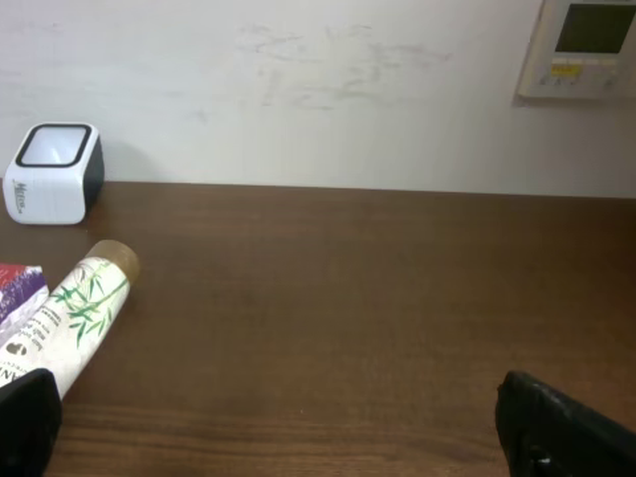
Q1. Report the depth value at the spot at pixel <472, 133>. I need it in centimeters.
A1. 61.9

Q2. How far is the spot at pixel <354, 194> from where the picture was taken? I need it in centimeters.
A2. 62.3

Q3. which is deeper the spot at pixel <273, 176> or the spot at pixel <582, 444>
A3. spot at pixel <273, 176>

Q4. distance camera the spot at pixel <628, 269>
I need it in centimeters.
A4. 50.7

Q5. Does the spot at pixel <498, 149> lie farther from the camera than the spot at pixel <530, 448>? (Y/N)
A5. Y.

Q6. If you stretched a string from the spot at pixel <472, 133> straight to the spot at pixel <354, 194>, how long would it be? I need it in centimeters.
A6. 18.1

